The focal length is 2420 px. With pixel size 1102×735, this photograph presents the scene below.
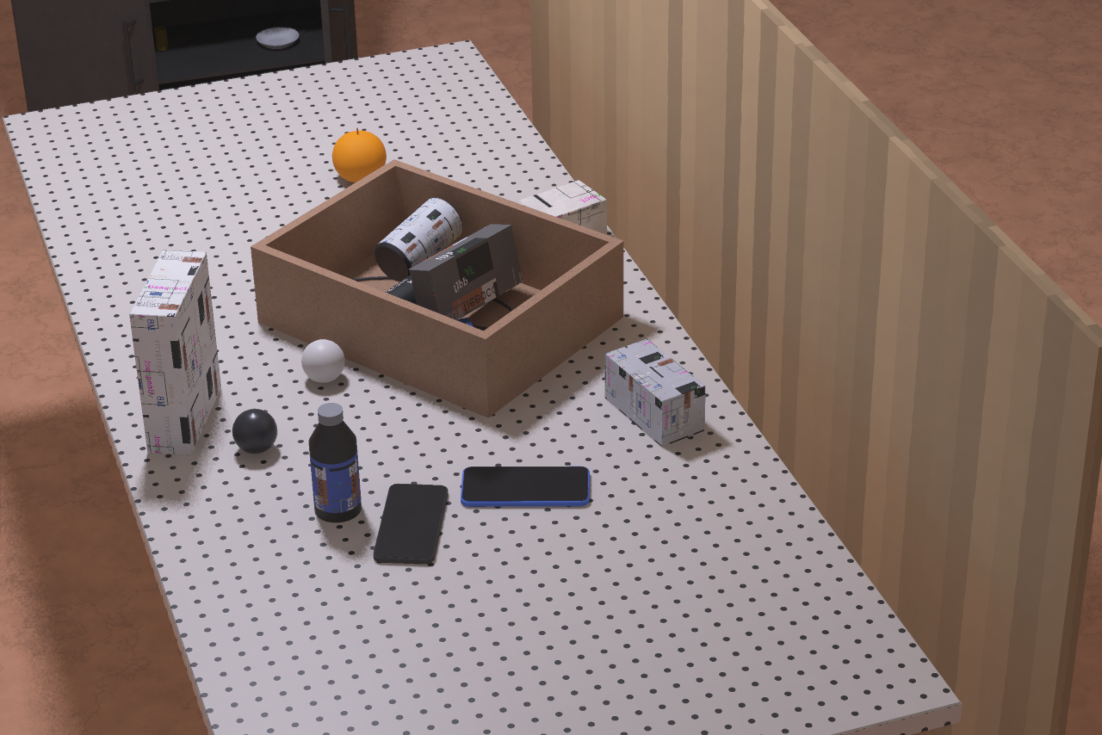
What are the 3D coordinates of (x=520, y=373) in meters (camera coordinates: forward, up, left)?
(3.131, -0.007, 0.040)

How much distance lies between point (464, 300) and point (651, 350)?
11.41 inches

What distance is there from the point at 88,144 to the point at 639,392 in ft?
3.77

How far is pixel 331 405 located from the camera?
9.422ft

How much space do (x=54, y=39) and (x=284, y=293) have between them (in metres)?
1.78

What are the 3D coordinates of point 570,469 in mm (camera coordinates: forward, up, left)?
(2991, -126, -24)

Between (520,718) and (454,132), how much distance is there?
53.88 inches

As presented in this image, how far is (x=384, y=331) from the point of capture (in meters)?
3.15

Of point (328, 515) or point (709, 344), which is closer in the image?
point (328, 515)

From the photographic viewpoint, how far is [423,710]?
2.63 metres

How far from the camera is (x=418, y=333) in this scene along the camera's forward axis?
3.11 meters

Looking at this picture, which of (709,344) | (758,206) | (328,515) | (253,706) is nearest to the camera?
(253,706)

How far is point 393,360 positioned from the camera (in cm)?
316.7

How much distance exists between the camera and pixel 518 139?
3.74m

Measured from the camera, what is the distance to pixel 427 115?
3.81m

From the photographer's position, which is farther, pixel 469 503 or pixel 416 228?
pixel 416 228

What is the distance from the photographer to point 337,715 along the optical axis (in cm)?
262.8

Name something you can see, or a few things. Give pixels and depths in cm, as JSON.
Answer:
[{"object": "phone", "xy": [525, 486], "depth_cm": 296.2}]
